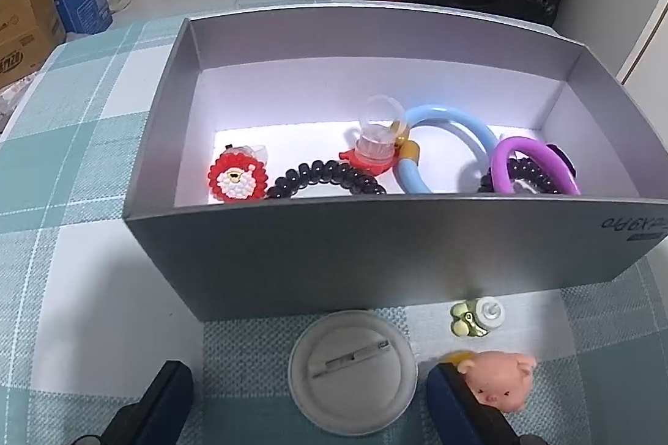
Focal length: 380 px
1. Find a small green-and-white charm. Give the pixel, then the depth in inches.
(x=477, y=316), 4.6 inches
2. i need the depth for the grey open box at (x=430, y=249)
3.6 inches
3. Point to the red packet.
not in view
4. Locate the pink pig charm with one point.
(x=501, y=381)
